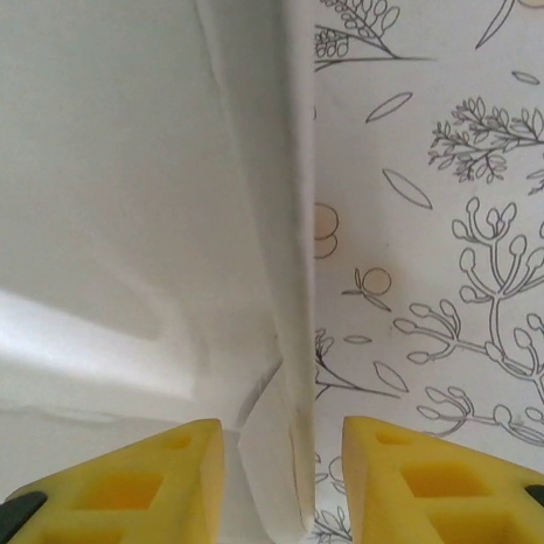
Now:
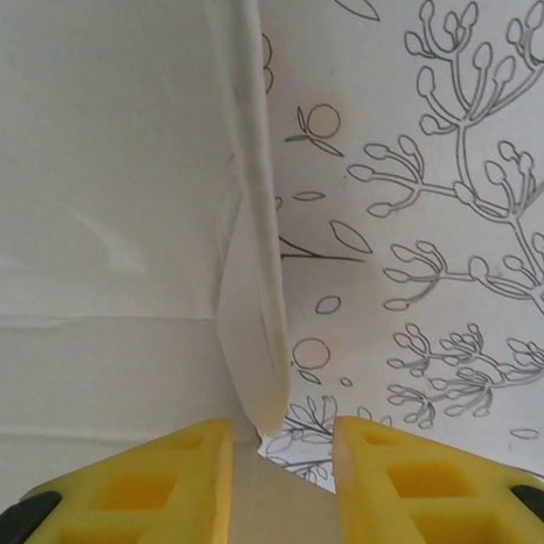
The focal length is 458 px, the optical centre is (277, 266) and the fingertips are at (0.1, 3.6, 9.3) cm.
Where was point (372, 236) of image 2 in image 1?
[410, 378]
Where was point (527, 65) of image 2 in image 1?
out of view
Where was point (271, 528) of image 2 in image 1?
out of view
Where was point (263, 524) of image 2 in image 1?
out of view
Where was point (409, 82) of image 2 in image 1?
[453, 259]
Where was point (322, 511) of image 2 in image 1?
out of view
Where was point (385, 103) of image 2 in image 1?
[431, 273]
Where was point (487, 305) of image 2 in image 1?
[508, 447]
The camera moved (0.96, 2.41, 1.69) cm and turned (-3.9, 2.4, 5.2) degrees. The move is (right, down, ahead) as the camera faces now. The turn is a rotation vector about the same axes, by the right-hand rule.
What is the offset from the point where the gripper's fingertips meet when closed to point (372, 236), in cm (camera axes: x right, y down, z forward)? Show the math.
Match in image 1: (410, 378)
Lens distortion: small
With the camera's turn undone = (410, 378) rotated by (3.9, -2.4, -5.2) degrees = (396, 333)
Parallax in y = 333 - 236 = 97 px
Pixels from centre = 333 - 266 = 67 px
Depth = (focal length · move down - pixels from centre · move ahead) / parallax = (458 · 2.41 - 67 · 1.69) / 97 = (1103.78 - 113.23) / 97 = 990.55 / 97 = 10.2 cm
Right of the camera = (x - centre x) · depth / focal length = (372 - 277) · 10.2 / 458 = 2.1 cm
Down from the camera = (y - centre y) · depth / focal length = (236 - 266) · 10.2 / 458 = -0.7 cm
Offset = (right, down, depth) - fingertips = (2.1, -0.7, 10.2) - (0.1, 3.6, 9.3) = (2.0, -4.3, 0.9) cm
Between the fingers? no
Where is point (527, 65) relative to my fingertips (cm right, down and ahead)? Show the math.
Match in image 1: out of view, so can't triangulate
Estimated depth ≈ 8.8 cm
Right of the camera = (x - centre x) · depth / focal length = (527 - 277) · 8.8 / 458 = 4.8 cm
Down from the camera = (y - centre y) · depth / focal length = (65 - 266) · 8.8 / 458 = -3.9 cm
Offset = (right, down, depth) - fingertips = (4.8, -3.9, 8.8) - (0.1, 3.6, 9.3) = (4.7, -7.5, -0.5) cm
Between the fingers? no
